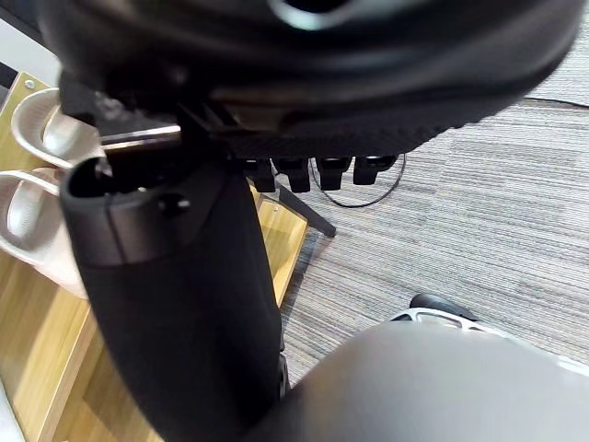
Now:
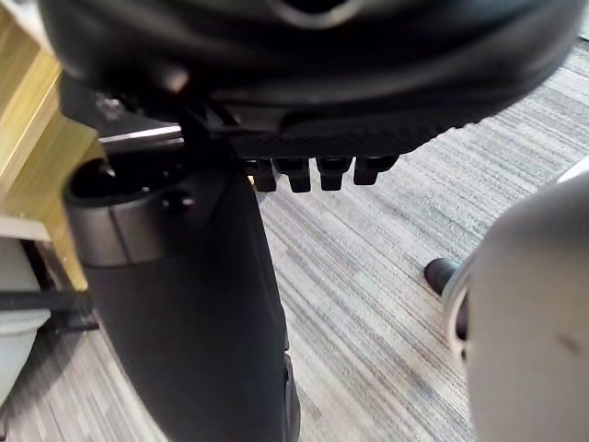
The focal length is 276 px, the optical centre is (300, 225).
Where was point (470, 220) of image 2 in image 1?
[509, 285]
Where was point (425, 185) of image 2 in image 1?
[447, 263]
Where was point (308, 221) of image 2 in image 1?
[344, 333]
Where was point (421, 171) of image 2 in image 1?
[436, 250]
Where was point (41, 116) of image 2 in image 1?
[74, 356]
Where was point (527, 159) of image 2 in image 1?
[531, 212]
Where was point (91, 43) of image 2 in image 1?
on the gripper
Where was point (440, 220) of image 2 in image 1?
[479, 294]
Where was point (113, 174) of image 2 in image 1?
on the gripper
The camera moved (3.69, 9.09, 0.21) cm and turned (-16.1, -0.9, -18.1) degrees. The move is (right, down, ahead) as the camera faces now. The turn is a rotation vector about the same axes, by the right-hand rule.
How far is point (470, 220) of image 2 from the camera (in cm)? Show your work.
Match in image 1: (509, 285)
Lens distortion: small
Without the rotation = (509, 285) rotated by (16.1, 0.9, 18.1) degrees = (489, 268)
Disparity in y = 268 - 220 = 48 px
Pixels from centre = 268 - 225 = 43 px
Depth = (focal length * move down - pixels from centre * move ahead) / disparity = (276 * 9.09 - 43 * 0.21) / 48 = (2508.84 - 9.03) / 48 = 2499.81 / 48 = 52.1 cm
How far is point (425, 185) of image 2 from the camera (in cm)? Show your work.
Match in image 1: (447, 263)
Lens distortion: small
Without the rotation = (447, 263) rotated by (16.1, 0.9, 18.1) degrees = (442, 230)
Disparity in y = 230 - 185 = 45 px
Pixels from centre = 230 - 225 = 5 px
Depth = (focal length * move down - pixels from centre * move ahead) / disparity = (276 * 9.09 - 5 * 0.21) / 45 = (2508.84 - 1.05) / 45 = 2507.79 / 45 = 55.7 cm
